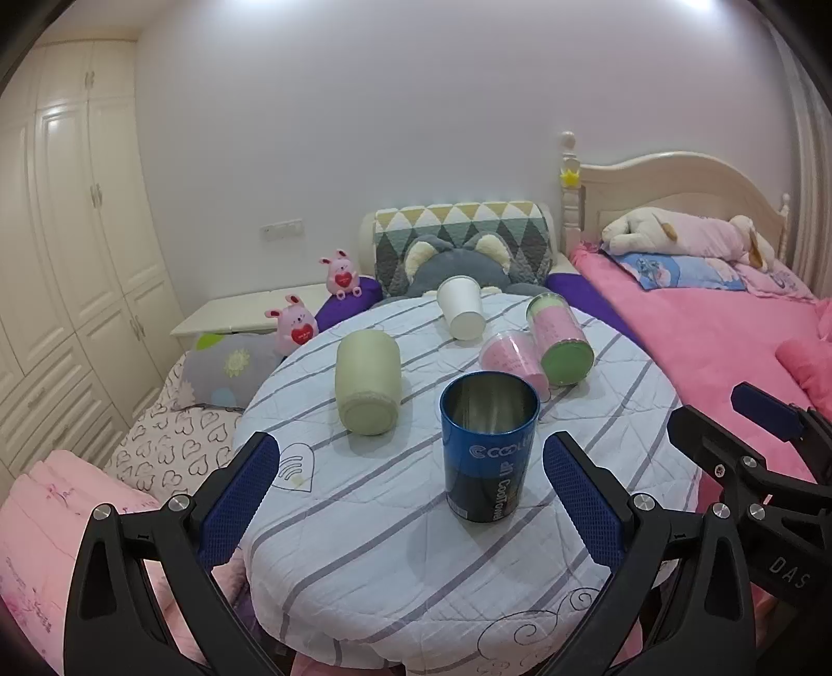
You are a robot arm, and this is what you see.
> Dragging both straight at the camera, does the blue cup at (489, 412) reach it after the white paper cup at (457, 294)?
No.
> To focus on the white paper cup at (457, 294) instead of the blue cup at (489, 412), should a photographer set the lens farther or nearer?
Farther.
